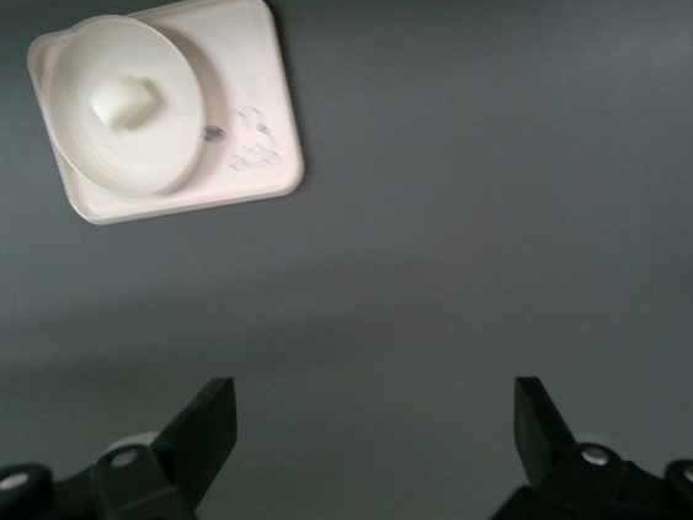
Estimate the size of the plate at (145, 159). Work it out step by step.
Physical span ≈ 20.1 cm
Opposite edges: (123, 17), (123, 194)
Apparent span = 194 - 17 = 177 px
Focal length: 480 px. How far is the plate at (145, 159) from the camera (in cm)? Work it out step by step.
Distance = focal length × physical span / apparent span = 480 × 20.1 / 177 = 54.5 cm
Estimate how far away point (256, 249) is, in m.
0.570
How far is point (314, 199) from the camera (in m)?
0.547
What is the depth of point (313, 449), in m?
0.615
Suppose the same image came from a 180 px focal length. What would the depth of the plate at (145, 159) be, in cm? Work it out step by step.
Distance = focal length × physical span / apparent span = 180 × 20.1 / 177 = 20.4 cm
